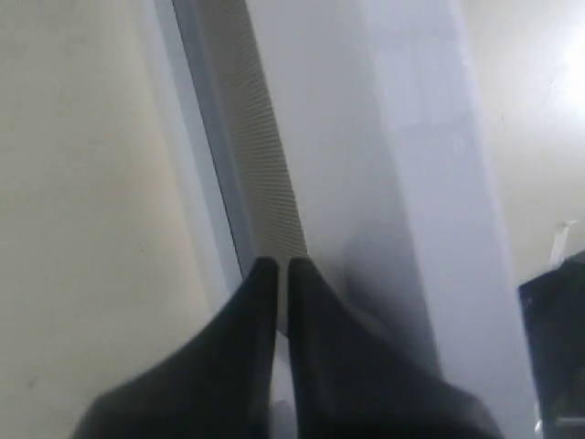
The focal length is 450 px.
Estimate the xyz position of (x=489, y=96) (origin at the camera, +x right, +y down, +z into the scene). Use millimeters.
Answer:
(189, -98, 432)

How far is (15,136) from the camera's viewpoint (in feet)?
0.912

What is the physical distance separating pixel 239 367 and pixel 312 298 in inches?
1.22

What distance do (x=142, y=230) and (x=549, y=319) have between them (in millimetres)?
414

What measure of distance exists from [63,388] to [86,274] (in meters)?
0.072

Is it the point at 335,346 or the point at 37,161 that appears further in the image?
the point at 37,161

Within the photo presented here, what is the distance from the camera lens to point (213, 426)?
5.0 centimetres

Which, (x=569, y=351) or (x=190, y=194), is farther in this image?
(x=569, y=351)

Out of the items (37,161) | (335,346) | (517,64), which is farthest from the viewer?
(517,64)

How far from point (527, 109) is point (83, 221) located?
41.7cm

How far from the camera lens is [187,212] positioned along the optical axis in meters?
0.321

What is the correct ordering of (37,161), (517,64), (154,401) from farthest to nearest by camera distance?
(517,64), (37,161), (154,401)

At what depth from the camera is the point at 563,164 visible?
476 millimetres

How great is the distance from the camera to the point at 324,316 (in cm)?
9.0

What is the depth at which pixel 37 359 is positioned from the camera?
0.283 metres

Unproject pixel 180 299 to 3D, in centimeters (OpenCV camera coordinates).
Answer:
(-7.8, 7.1, 31.9)

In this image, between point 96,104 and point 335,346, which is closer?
point 335,346

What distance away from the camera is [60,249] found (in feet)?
0.947

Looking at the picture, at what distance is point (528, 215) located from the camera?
0.458 m

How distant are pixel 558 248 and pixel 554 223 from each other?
27mm

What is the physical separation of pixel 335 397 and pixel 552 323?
49.6 centimetres

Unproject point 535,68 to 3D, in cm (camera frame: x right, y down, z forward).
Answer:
(24.5, -13.1, 45.5)

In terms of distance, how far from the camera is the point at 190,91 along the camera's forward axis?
0.309 metres
